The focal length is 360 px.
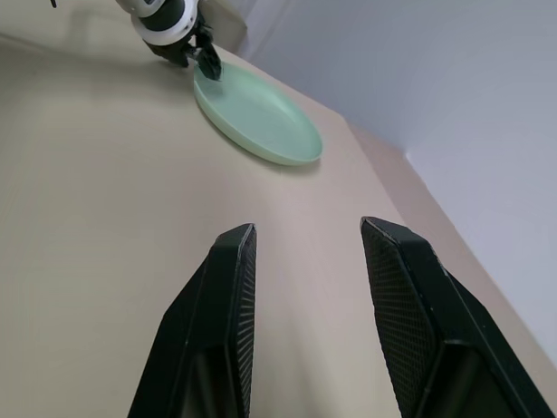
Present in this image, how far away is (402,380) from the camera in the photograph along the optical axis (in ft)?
0.234

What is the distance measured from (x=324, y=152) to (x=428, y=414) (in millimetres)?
523

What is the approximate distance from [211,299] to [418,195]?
2.262ft

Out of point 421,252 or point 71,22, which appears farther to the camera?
point 71,22

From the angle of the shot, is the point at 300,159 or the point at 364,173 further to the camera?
the point at 364,173

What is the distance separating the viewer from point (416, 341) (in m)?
0.064

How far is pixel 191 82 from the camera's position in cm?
46.6

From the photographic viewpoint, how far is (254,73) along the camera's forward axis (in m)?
0.574

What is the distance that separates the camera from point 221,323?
6.1cm

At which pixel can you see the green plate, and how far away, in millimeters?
[258,107], 523 millimeters

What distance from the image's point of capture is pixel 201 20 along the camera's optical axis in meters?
0.382

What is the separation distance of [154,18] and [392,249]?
1.186 feet

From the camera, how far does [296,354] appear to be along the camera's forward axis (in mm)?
257

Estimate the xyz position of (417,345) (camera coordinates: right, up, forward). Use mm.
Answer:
(25, -24, 63)

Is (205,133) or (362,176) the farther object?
(362,176)

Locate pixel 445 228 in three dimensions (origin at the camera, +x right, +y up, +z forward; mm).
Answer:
(302, -35, 648)

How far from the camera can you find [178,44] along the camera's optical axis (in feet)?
1.245

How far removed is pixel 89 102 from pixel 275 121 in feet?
0.855
